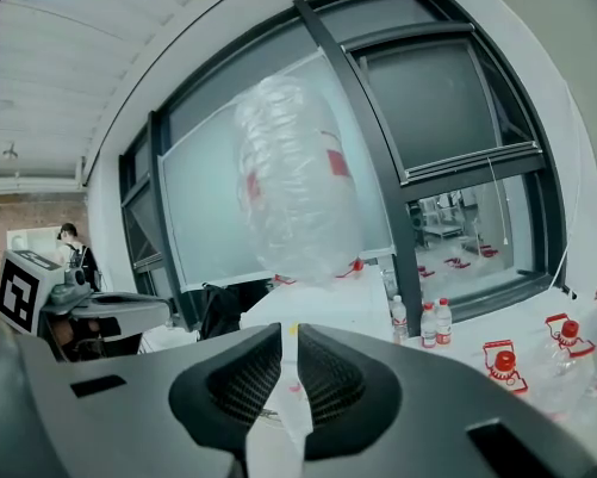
What's the z-distance of the spot at pixel <217, 267> from the camera in metres? Tell me briefly.
Roughly 1.30 meters.
what is distance of the spot at pixel <131, 219> to the camera
(Unit: metres) Tell me briefly.
Close to 1.74 meters.
Has the spot at pixel <344, 290> got more than 0.2 meters of space between it and the camera? True or false?
True
Of the two, the spot at pixel <198, 290> and the spot at pixel <400, 88>, which is closest to the camera? Tell me briefly.
I'd say the spot at pixel <400, 88>.
Depth to the spot at pixel <178, 309>, please. (Unit: metres) Tell me briefly.
I'd estimate 1.42 meters.
Give me the depth of the spot at pixel <145, 345>. (Unit: metres) Tell me briefly.
Estimated at 1.32 meters.
What distance separates the spot at pixel <400, 88> from the spot at pixel <217, 267> in metres? Tell me briefly.
approx 1.68 meters
Any idea how far the spot at pixel <131, 219> is from the spot at pixel <198, 290> in metres? Tell me briefly.
Best guess: 1.42 meters.
